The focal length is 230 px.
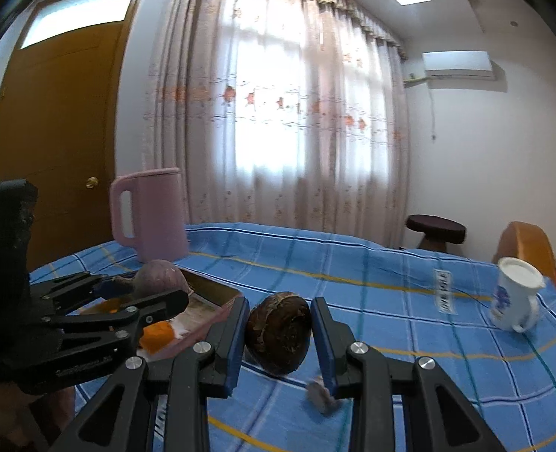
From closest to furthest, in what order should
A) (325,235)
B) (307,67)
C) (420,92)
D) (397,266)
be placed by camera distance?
(397,266) < (325,235) < (307,67) < (420,92)

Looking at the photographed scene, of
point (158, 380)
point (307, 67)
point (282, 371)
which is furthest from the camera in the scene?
point (307, 67)

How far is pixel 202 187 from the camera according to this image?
112.6cm

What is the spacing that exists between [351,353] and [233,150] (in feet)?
3.950

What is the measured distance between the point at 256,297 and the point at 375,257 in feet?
0.753

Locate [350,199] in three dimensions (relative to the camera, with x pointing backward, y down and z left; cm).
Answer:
(-177.8, -21.6, -58.0)

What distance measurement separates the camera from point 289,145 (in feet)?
4.600

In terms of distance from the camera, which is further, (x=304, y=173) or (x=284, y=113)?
(x=304, y=173)

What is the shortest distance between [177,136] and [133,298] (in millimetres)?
1043

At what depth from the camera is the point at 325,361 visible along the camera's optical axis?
0.072 meters

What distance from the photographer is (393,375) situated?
0.059 m

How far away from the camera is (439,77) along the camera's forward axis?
64.85 inches

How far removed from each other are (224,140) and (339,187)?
929 millimetres

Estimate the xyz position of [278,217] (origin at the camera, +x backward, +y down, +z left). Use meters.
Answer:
(-1.433, -0.054, -0.001)

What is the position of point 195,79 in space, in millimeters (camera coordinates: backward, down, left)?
(-971, -767, 421)

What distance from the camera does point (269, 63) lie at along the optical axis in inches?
46.55

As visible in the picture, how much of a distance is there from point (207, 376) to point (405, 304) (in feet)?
1.163

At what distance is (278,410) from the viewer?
162 mm

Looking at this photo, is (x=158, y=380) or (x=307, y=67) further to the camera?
(x=307, y=67)

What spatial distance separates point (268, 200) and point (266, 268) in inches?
38.29

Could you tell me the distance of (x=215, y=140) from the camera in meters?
1.124

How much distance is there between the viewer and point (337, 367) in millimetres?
64

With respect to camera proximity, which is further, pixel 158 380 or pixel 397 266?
pixel 397 266
